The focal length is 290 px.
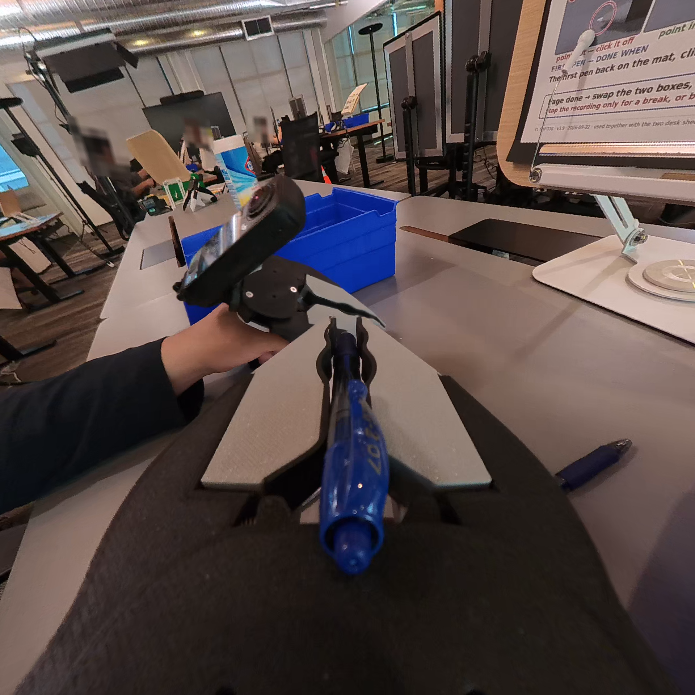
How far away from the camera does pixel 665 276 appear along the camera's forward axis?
0.291 meters

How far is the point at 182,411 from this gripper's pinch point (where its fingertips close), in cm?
22.7

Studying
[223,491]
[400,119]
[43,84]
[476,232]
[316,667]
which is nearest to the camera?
[316,667]

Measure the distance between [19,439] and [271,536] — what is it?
320mm

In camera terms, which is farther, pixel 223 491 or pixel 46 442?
pixel 46 442

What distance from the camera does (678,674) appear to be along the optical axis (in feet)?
0.390

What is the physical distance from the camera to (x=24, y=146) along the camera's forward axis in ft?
12.927

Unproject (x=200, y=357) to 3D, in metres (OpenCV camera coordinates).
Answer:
(-0.133, 0.009, 0.263)

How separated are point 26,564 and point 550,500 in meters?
0.342

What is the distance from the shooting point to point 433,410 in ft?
0.270

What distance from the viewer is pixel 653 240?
35.5 centimetres

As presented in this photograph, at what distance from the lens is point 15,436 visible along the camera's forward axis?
0.783 ft

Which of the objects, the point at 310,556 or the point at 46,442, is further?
the point at 46,442

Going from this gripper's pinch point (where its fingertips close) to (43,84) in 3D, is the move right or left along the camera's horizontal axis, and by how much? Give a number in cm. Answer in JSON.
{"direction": "left", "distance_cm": 116.2}

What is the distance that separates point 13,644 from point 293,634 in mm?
276

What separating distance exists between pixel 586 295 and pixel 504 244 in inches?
6.58

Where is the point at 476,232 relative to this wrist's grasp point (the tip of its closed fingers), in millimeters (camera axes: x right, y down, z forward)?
(220, -181, 345)

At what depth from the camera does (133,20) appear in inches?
171.20

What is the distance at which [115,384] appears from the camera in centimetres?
25.3

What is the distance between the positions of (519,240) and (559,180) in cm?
20.7

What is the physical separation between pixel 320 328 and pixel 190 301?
161 millimetres

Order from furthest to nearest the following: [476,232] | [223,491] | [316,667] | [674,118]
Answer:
[476,232] → [674,118] → [223,491] → [316,667]

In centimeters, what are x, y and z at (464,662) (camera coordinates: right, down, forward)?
(1.5, 4.2, 3.8)

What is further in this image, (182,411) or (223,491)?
(182,411)

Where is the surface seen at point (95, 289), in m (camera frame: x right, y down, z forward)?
(-2.924, -0.671, 3.387)

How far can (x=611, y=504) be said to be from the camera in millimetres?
167

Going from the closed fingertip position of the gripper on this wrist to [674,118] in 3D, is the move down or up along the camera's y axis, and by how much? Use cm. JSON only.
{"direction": "up", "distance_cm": 13.7}
